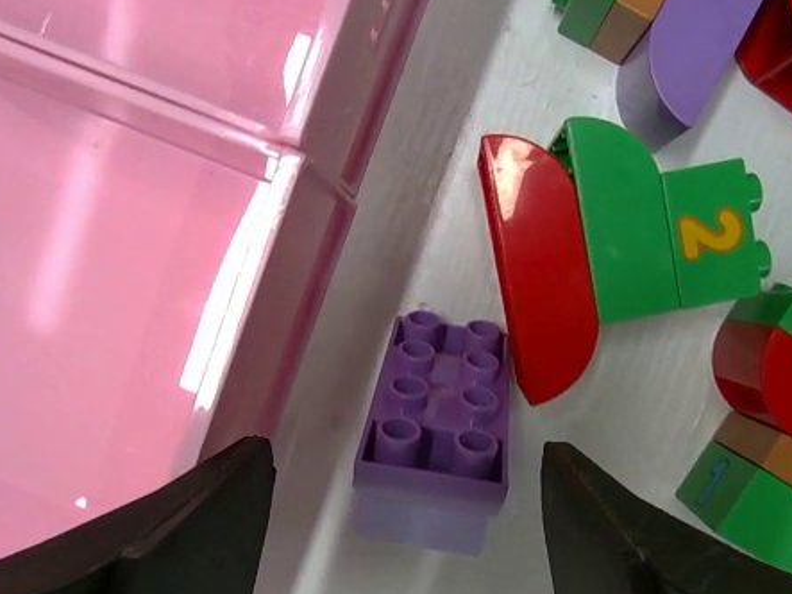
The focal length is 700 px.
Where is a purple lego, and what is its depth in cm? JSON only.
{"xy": [431, 466], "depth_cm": 14.8}
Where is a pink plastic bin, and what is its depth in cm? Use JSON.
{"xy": [122, 131], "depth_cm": 18.8}
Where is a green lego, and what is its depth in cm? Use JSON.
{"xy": [737, 498], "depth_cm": 17.0}
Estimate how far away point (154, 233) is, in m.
0.192
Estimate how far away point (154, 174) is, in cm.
18.9
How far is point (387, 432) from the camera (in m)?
0.148
